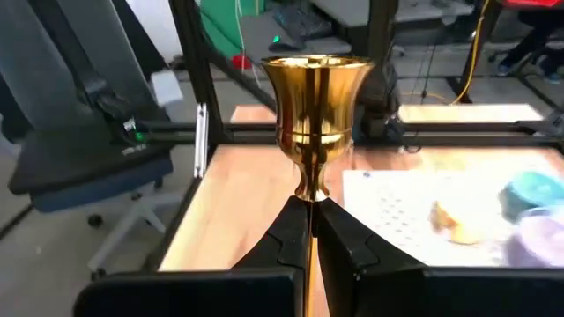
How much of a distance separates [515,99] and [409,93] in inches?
32.45

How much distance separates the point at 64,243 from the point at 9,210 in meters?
0.573

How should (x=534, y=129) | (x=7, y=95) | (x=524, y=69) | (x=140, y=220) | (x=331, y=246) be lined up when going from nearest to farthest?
(x=331, y=246) < (x=534, y=129) < (x=7, y=95) < (x=140, y=220) < (x=524, y=69)

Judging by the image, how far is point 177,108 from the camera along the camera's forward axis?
1080mm

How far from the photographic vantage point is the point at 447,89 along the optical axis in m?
2.502

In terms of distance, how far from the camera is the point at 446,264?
25.9cm

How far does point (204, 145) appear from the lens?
0.628 meters

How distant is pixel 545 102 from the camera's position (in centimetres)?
224.8

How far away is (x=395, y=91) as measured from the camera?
1.837ft

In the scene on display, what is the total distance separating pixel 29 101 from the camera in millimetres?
1200

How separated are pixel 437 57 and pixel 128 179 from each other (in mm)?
3154

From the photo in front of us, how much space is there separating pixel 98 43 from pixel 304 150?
139.8 centimetres

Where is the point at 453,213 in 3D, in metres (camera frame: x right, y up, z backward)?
(0.149, -0.048, -0.252)

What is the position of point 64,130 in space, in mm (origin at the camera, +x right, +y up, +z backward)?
(-993, 129, -1269)

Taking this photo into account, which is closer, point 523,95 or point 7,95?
point 7,95

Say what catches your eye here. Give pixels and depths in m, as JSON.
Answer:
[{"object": "candle holder", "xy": [315, 106], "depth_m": 0.084}]

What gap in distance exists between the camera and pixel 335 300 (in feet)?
0.249

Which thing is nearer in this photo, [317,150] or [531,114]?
[317,150]
